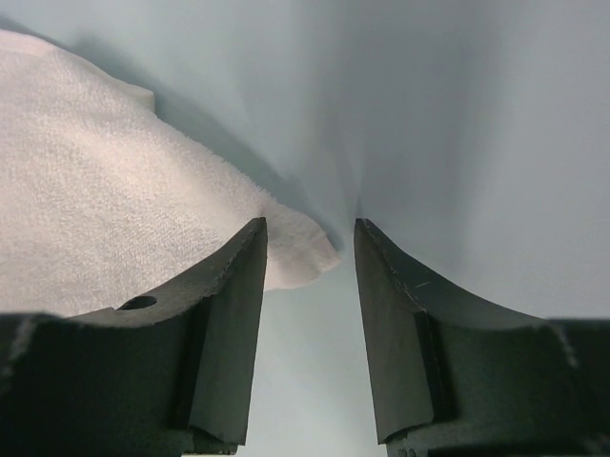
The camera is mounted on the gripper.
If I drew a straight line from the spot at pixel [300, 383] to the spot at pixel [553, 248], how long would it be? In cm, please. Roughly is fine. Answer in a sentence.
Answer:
They're about 14 cm apart.
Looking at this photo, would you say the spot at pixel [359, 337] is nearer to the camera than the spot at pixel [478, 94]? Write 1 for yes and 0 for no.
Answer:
0
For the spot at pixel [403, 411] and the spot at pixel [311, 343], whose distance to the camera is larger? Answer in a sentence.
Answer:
The spot at pixel [311, 343] is the more distant one.
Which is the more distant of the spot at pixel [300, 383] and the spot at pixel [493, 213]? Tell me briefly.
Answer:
Probably the spot at pixel [300, 383].
